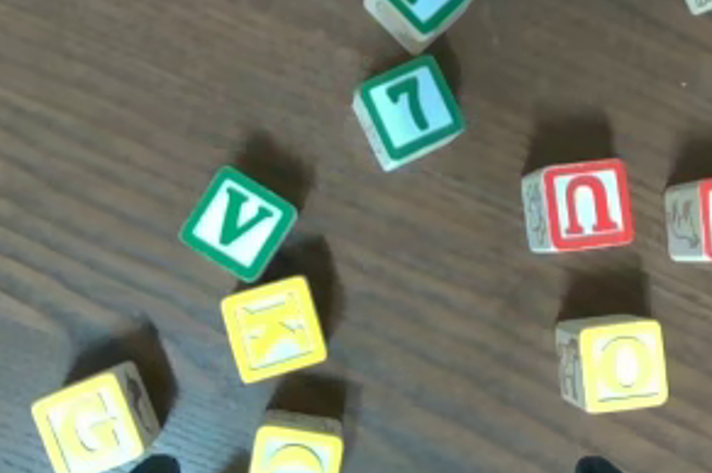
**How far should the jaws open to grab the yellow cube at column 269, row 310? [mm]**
approximately 31 millimetres

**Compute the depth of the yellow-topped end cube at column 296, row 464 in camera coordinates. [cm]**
approximately 26.8 centimetres

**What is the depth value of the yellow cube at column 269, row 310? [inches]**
approximately 10.6 inches

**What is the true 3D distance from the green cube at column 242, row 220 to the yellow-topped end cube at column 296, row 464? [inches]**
approximately 3.3 inches

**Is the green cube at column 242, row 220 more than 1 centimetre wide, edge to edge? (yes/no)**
yes

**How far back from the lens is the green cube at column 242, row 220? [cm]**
approximately 27.1 centimetres

